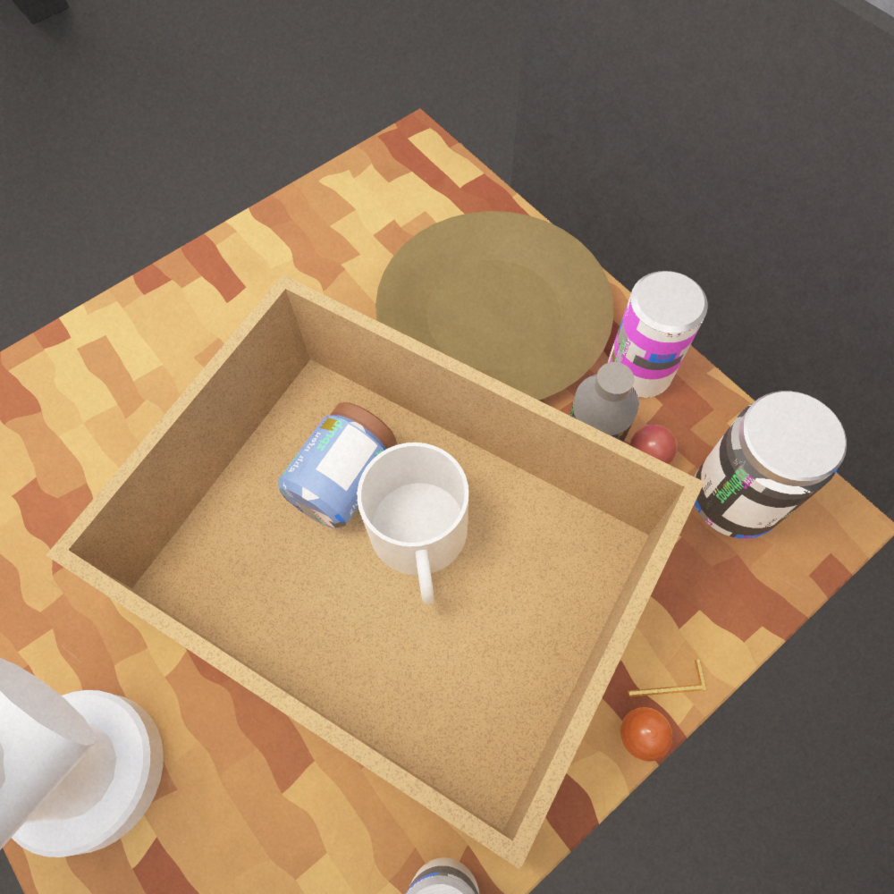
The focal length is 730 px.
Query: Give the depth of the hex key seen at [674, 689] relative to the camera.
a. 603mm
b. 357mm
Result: a.
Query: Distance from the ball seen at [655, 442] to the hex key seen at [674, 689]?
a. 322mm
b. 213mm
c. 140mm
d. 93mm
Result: b.
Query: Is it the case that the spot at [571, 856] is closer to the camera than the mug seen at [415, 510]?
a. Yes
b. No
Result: b.
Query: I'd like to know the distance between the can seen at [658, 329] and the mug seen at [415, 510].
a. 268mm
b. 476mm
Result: a.
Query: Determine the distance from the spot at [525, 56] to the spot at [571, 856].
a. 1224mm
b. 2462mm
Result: a.
